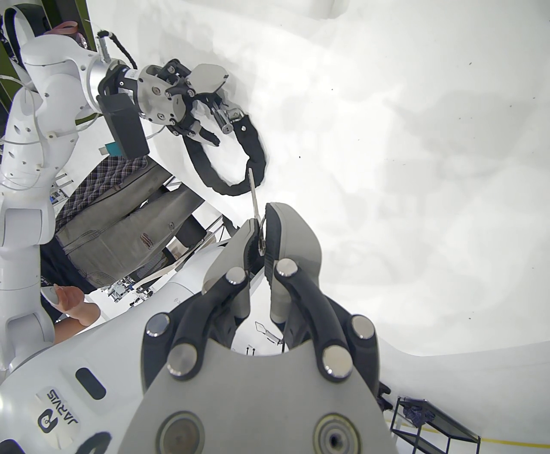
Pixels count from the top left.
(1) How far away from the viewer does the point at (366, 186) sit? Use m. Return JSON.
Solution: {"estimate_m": 0.277}
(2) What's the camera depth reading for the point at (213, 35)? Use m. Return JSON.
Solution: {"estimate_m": 0.266}
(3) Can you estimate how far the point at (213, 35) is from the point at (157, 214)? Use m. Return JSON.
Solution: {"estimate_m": 0.737}
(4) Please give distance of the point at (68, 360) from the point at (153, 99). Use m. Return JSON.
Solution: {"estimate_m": 0.483}
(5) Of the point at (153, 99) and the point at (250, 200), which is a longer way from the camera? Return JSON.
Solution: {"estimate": "point at (250, 200)"}
